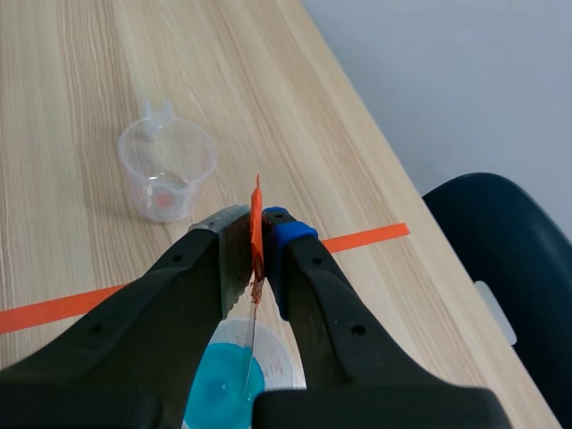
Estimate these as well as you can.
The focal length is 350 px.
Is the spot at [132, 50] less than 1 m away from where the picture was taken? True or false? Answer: true
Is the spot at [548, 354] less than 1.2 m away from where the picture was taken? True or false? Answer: true
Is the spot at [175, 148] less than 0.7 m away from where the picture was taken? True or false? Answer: true
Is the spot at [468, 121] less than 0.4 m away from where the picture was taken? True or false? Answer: false
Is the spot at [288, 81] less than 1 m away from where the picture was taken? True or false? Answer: true
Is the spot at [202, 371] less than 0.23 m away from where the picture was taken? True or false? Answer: false
